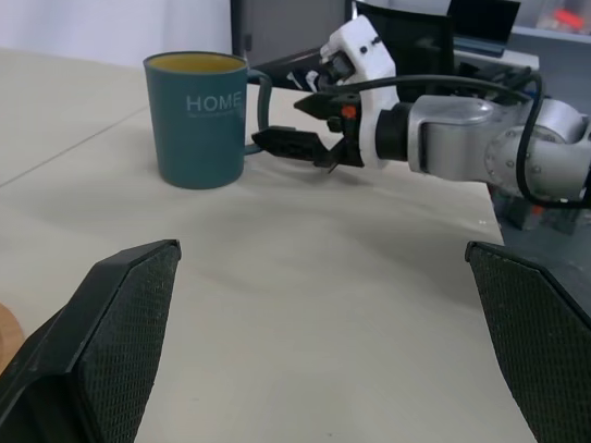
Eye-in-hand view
Input: If I'm looking through this camera, how far away is the mug near (196, 118)? Round it. Reply in plain English.
Output: Approximately 32 cm.
Input: how far between the mug near (196, 118) and the spot at (14, 180)
Round it. Reply in plain English.
Output: Just about 17 cm.
Input: Hey, which is nearer the camera, the spot at (370, 149) or the spot at (139, 419)? Reply in plain English.
Output: The spot at (139, 419).
Input: Let me know the depth of the spot at (127, 211). Round it. Reply in plain English.
Output: 32 cm or so.
Input: How far does the spot at (14, 180) lie from the point of view of this shot? Round it. Reply in plain English.
Output: About 35 cm from the camera.
Input: What's nearer the camera in this picture, the spot at (459, 235) or the spot at (245, 269)? Reply in plain English.
Output: Pretty sure it's the spot at (245, 269).
Input: Camera-to-spot at (386, 220) range? Round it. Reply in plain English.
Output: Looks like 34 cm.
